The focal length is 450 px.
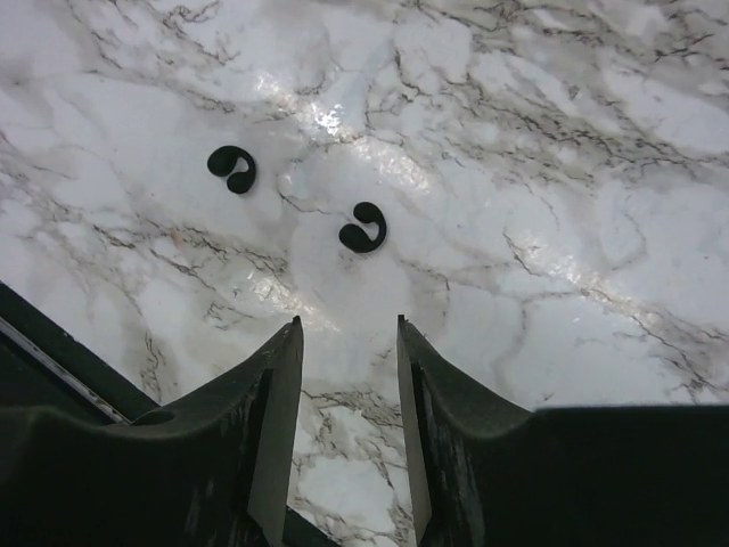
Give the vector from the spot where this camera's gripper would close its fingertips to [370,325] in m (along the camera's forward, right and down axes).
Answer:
(0.097, 0.008, 0.007)

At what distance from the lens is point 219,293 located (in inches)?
10.23

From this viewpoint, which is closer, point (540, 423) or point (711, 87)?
point (540, 423)

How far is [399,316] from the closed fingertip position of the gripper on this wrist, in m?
0.10

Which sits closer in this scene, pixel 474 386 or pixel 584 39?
pixel 474 386

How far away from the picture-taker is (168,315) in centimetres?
26.6

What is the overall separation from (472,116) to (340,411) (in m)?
0.17

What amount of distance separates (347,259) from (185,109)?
0.425ft

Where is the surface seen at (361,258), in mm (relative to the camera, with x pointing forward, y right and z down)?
(246, -3, -10)

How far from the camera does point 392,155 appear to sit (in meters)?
0.24

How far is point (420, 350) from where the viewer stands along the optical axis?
11.6 cm

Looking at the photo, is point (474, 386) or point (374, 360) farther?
point (374, 360)

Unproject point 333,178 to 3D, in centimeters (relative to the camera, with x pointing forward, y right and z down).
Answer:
(24.6, -1.9, -5.4)

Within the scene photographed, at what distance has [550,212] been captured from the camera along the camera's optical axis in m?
0.23

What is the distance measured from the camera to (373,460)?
25.0 cm

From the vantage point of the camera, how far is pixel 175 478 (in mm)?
53

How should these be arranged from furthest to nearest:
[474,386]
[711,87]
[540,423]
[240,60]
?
[240,60]
[711,87]
[474,386]
[540,423]

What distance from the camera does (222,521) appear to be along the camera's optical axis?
0.07 metres

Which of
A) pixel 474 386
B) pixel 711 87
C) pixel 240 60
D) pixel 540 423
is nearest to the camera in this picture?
pixel 540 423

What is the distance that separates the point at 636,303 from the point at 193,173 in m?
0.25

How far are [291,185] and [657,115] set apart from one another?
0.19 m

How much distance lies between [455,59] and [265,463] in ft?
0.71

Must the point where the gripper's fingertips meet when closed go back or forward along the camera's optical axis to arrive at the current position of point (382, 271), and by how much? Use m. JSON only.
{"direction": "forward", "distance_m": 0.095}

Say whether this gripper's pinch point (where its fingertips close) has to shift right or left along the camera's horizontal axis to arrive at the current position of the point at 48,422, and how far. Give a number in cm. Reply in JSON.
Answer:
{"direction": "left", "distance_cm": 2.1}

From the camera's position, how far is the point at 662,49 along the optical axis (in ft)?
0.71

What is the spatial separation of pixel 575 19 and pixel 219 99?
194mm

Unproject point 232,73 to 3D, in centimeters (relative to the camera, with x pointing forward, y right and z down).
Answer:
(25.2, -7.6, -11.5)
